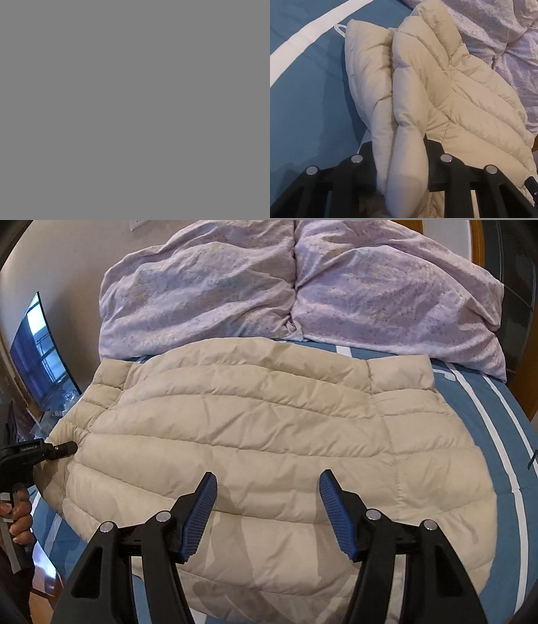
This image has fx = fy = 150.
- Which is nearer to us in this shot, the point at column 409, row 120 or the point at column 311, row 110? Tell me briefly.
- That would be the point at column 409, row 120.
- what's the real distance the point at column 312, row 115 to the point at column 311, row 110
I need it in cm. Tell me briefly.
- Around 0.6 centimetres.
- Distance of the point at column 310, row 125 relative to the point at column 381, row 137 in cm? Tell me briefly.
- It comes to 7.7 centimetres.
